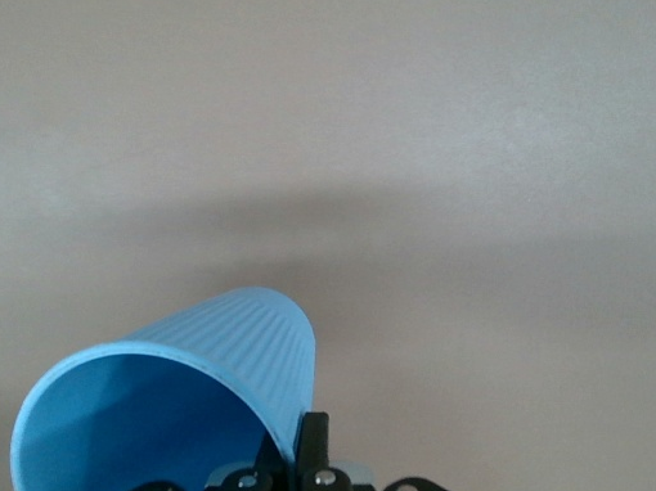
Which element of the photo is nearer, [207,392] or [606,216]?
[207,392]

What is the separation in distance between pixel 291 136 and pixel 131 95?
133mm

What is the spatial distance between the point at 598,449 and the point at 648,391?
2.37 inches

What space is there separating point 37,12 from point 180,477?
0.389 meters

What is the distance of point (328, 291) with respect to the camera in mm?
399

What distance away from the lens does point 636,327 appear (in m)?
0.368

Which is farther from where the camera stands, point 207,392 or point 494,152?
point 494,152

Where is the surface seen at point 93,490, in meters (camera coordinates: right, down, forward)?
(-0.075, 0.079, 0.157)

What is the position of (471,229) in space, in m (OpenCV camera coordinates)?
(0.108, -0.012, 0.375)

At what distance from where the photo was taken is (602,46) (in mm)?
344

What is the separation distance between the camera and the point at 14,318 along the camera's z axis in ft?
1.455

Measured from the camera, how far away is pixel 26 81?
0.408m

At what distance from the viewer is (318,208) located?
15.34 inches

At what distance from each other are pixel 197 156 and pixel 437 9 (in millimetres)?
210

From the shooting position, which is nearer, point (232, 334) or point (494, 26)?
point (232, 334)

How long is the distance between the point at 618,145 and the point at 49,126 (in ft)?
1.446

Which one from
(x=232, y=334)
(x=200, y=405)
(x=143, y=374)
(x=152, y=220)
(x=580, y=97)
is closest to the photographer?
(x=232, y=334)

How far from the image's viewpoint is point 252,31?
0.376m

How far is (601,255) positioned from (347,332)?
0.656ft

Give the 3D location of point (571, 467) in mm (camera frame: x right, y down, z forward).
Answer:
(196, 179, 391)

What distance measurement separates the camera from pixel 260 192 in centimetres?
39.4

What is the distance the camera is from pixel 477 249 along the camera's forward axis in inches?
14.84

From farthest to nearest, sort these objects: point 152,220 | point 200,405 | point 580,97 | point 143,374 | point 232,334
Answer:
1. point 152,220
2. point 580,97
3. point 200,405
4. point 143,374
5. point 232,334
